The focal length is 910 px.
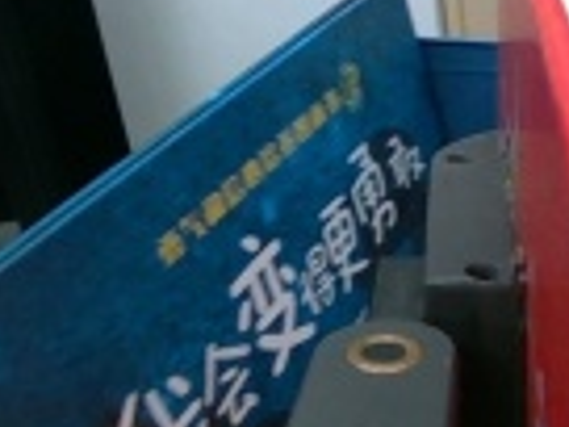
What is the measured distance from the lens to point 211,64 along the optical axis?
6.133ft

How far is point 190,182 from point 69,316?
0.153 ft

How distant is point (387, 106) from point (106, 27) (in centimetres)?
171.8

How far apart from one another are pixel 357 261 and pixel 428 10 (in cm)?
132.1

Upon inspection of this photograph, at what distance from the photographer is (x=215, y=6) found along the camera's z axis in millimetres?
1782

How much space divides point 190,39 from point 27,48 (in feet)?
1.05

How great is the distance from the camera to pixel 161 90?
6.494 ft

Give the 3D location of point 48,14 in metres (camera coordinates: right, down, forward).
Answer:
(-0.388, -0.340, 1.631)

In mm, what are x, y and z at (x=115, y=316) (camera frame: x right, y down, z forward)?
(-36, 22, 215)

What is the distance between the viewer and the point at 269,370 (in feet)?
0.85

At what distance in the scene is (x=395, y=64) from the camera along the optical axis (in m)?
0.32

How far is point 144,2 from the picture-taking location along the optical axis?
1871 mm

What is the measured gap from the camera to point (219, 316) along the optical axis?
24.4 cm

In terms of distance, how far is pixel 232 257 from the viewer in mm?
248

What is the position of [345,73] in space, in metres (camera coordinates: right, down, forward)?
(0.020, -0.045, 0.294)

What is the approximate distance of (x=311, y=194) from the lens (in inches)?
10.92
